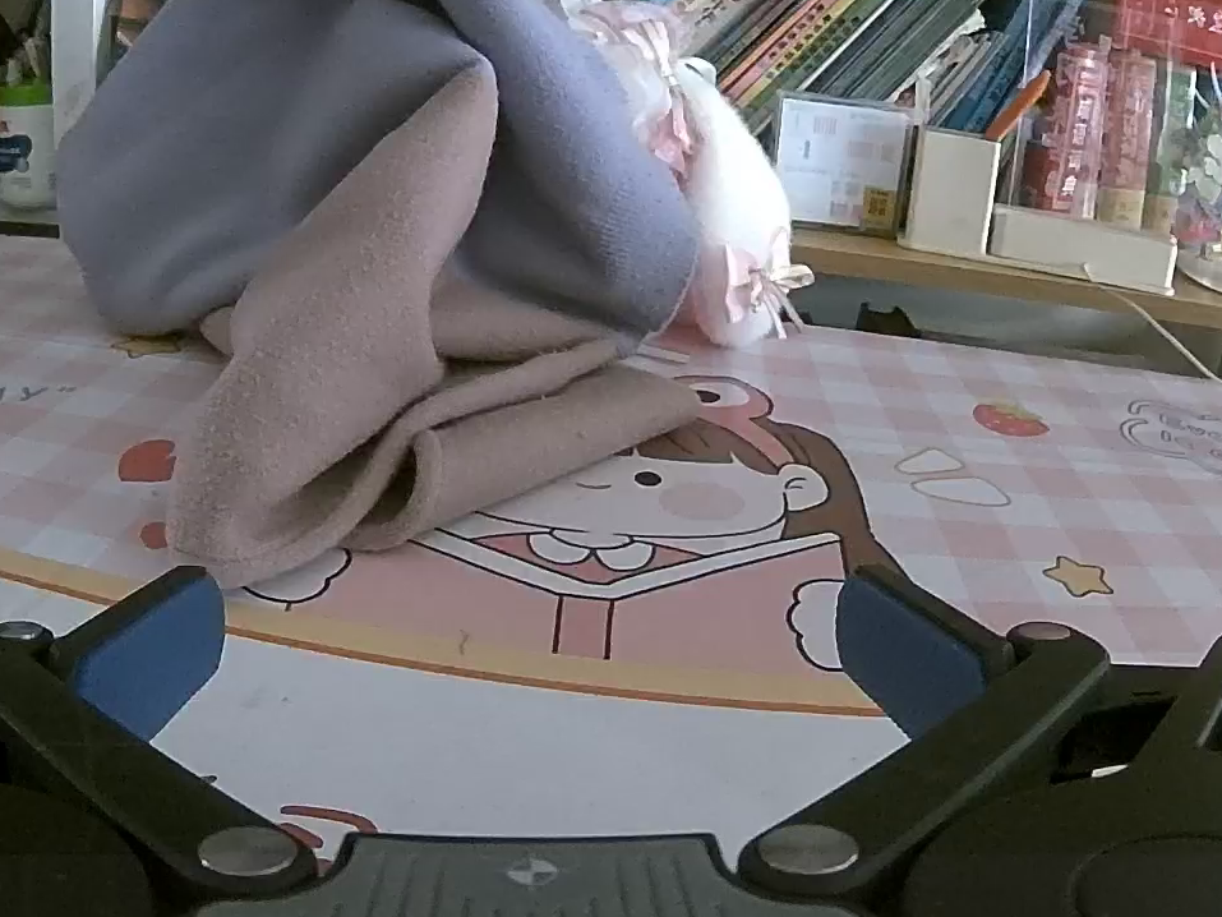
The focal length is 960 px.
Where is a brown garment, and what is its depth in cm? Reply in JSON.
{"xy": [390, 397], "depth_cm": 28.6}
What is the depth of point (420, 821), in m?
0.183
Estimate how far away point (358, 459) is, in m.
0.288
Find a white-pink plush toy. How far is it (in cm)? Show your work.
Pixel: (737, 299)
Opposite edges: (622, 1), (766, 335)
Size in pixels = √((766 − 622)² + (335 − 1)²) = 364 px
Real size ≈ 18.4 cm
Depth = focal length × real size ÷ size in pixels = 960 × 18.4 ÷ 364 = 48.5 cm
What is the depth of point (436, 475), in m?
0.282
